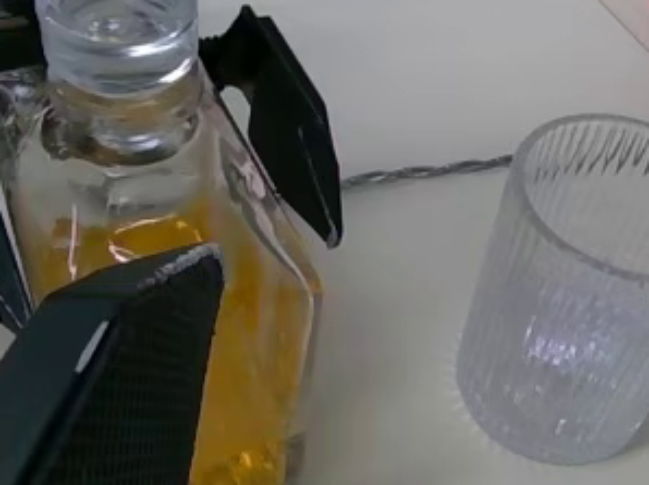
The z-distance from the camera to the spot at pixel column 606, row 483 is 0.270 m.
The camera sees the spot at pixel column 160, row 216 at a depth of 0.179 m.
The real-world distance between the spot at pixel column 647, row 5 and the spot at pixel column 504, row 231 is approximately 0.304 m.
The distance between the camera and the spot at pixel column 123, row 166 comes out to 0.172 m.
